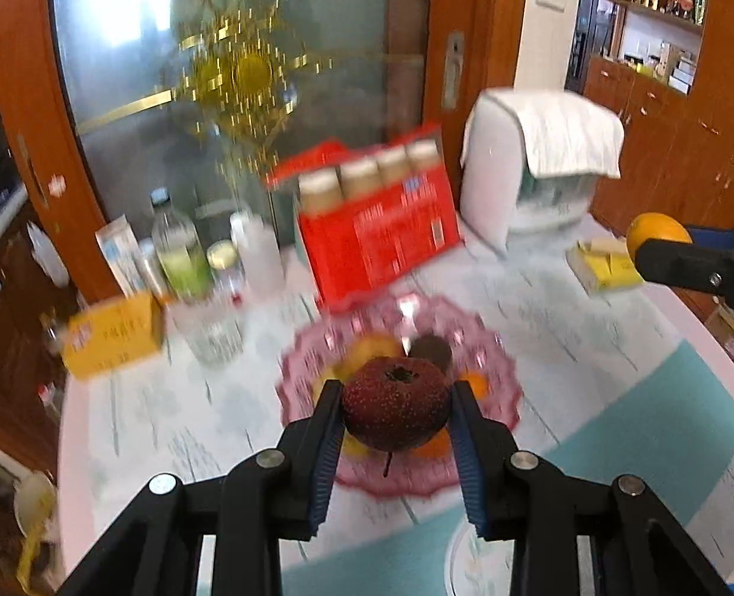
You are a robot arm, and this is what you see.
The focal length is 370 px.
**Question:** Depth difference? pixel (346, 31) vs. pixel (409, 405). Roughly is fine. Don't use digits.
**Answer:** Thirty-seven centimetres

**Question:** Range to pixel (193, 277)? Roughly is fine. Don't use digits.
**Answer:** Fifty-three centimetres

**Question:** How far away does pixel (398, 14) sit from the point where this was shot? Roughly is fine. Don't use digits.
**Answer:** Forty-seven centimetres

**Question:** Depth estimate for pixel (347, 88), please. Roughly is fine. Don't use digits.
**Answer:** Fifty-five centimetres

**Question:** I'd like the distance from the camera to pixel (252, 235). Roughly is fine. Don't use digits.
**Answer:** Fifty-two centimetres

